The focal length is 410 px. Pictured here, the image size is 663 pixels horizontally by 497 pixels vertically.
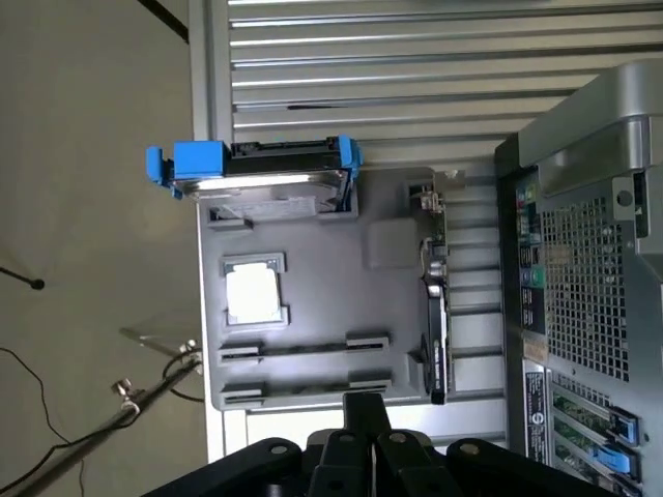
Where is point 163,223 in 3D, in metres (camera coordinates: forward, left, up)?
(1.242, 0.512, 0.092)

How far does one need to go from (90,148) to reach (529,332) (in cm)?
135.0

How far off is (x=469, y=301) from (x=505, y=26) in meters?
0.266

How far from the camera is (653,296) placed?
0.214 m

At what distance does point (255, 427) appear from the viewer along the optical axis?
0.371 m

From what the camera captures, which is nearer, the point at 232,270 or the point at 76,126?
the point at 232,270

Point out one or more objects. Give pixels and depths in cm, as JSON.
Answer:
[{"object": "case", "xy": [580, 258], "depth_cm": 27.5}, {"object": "matt grey plastic tray", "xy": [321, 299], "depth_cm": 36.8}]

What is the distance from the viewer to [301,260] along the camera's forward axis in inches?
14.55

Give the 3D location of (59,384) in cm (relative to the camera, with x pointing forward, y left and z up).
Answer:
(121.0, 81.4, -39.5)

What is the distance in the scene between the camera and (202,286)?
368mm

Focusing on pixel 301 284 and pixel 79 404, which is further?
pixel 79 404

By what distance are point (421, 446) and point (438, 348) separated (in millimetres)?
201

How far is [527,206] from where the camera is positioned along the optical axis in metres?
0.343

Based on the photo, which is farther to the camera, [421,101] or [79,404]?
[79,404]

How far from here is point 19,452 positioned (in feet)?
3.947

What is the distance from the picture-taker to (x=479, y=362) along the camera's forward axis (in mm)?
373

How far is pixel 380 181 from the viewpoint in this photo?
1.228 feet

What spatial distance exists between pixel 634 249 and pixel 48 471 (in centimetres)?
48.2
